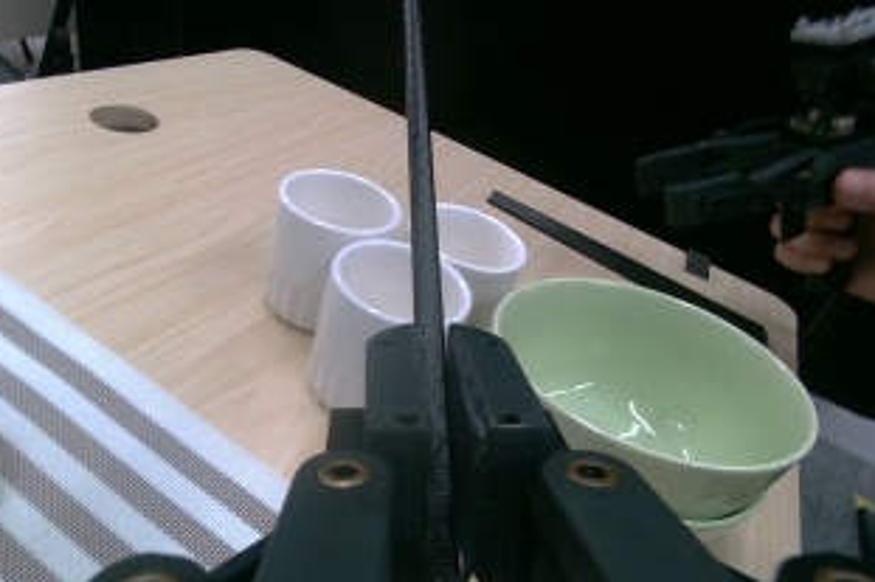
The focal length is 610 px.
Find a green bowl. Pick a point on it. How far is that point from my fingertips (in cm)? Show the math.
Where the fingertips would meet: at (427, 377), depth ≈ 11.4 cm
Green bowl: at (659, 386), depth ≈ 28.9 cm
Forward = object depth - fingertip depth = 28.9 - 11.4 = 17.5 cm
Right of the fingertips ≈ 12.5 cm
Down from the fingertips ≈ 1.6 cm
Total distance = √(forward² + right² + down²) = √(17.5² + 12.5² + 1.6²) = 21.6 cm
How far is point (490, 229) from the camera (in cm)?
33.1
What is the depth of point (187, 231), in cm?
37.3
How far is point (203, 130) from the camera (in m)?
0.484
